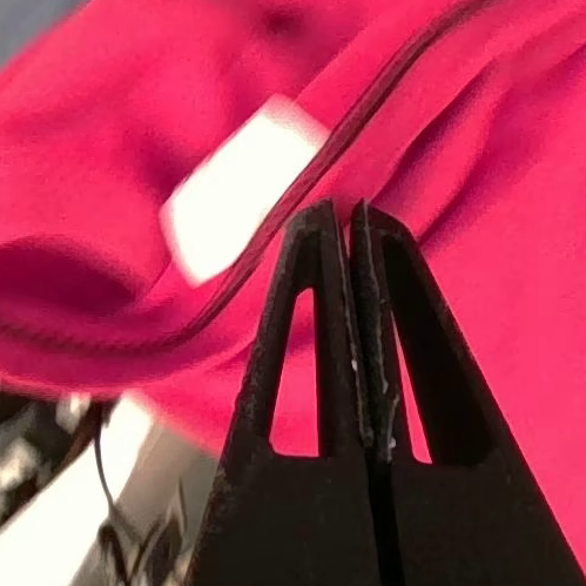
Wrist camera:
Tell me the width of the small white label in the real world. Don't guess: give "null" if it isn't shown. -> Somewhere near 1.5 cm.
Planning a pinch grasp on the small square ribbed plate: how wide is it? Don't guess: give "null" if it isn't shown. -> null
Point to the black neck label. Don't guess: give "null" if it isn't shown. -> null
